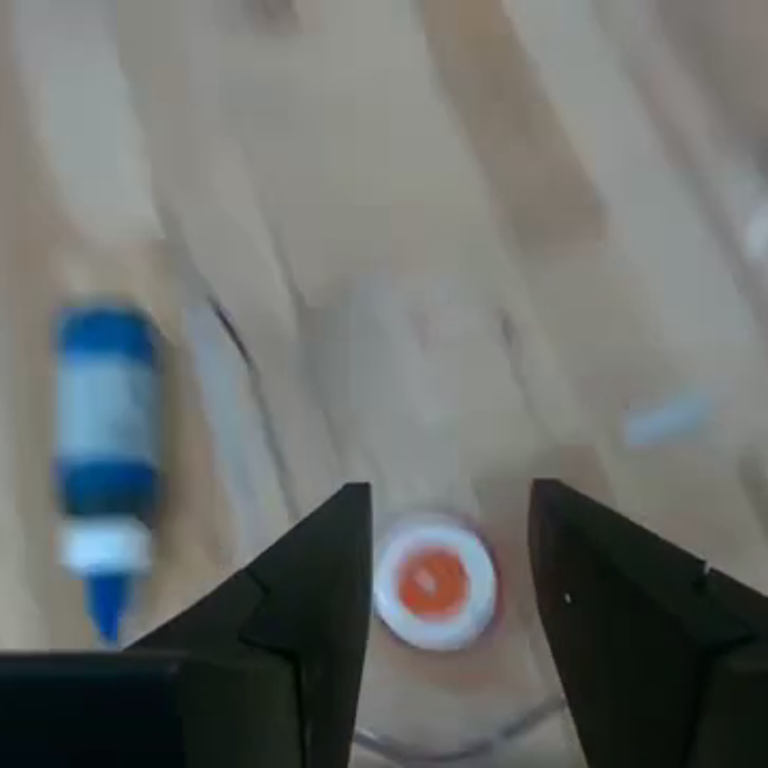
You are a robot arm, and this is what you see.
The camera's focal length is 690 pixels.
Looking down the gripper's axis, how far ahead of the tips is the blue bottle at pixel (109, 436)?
Roughly 11.9 centimeters
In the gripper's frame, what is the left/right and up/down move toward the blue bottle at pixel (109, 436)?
Left 10.8 centimeters, then down 4.0 centimeters
